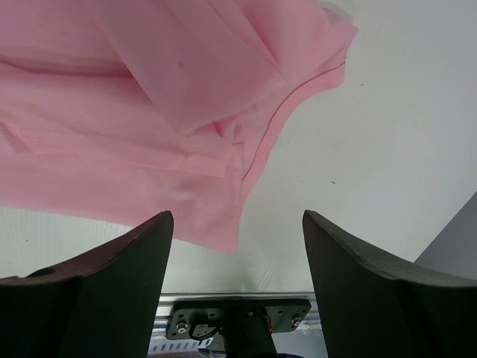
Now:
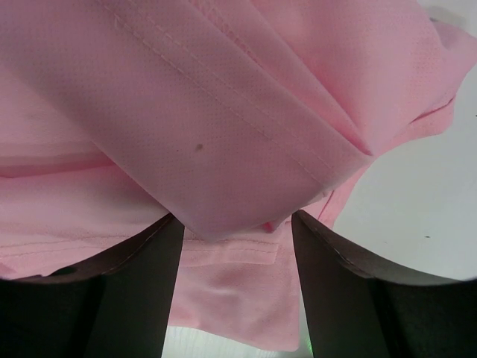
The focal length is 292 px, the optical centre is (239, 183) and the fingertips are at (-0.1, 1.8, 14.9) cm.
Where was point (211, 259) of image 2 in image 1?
[176, 166]
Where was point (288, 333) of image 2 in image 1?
[230, 237]
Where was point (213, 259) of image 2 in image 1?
[178, 167]
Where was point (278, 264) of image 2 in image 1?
[226, 178]
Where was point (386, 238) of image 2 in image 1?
[304, 178]
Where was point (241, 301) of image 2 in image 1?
[197, 205]
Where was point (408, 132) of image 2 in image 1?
[315, 85]
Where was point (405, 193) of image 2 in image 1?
[317, 140]
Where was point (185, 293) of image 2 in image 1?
[153, 194]
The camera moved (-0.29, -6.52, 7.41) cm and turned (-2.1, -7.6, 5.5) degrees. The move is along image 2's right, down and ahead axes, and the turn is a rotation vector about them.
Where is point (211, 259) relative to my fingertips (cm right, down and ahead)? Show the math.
Match in image 1: (176, 166)
Lens distortion: small
With the camera's turn undone = (176, 166) rotated by (2.1, 7.6, -5.5) degrees = (214, 160)
Disparity in y = 160 − 259 = -99 px
Pixels from centre = 160 − 183 = -23 px
Depth = (focal length × move down − pixels from centre × move ahead) / disparity = (292 × (-6.52) − (-23) × 7.41) / (-99) = (-1903.84 − (-170.43)) / (-99) = -1733.41 / (-99) = 17.5 cm
Right of the camera = (x − centre x) × depth / focal length = (211 − 239) × 17.5 / 292 = -1.7 cm
Down from the camera = (y − centre y) × depth / focal length = (259 − 183) × 17.5 / 292 = 4.6 cm
Offset = (right, down, depth) − fingertips = (-1.7, 4.6, 17.5) − (-0.1, 1.8, 14.9) = (-1.6, 2.8, 2.6) cm
If I closed now, would that point be between the fingertips? no
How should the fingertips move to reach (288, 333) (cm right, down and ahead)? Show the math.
Match in image 1: (230, 237)
Lens distortion: small
With the camera's turn undone = (230, 237) rotated by (2.1, 7.6, -5.5) degrees = (273, 225)
Disparity in y = 225 − 333 = -108 px
Pixels from centre = 225 − 183 = 42 px
Depth = (focal length × move down − pixels from centre × move ahead) / disparity = (292 × (-6.52) − 42 × 7.41) / (-108) = (-1903.84 − 311.22) / (-108) = -2215.06 / (-108) = 20.5 cm
Right of the camera = (x − centre x) × depth / focal length = (288 − 239) × 20.5 / 292 = 3.4 cm
Down from the camera = (y − centre y) × depth / focal length = (333 − 183) × 20.5 / 292 = 10.5 cm
Offset = (right, down, depth) − fingertips = (3.4, 10.5, 20.5) − (-0.1, 1.8, 14.9) = (3.5, 8.7, 5.6) cm
If I closed now, would that point be between the fingertips? no
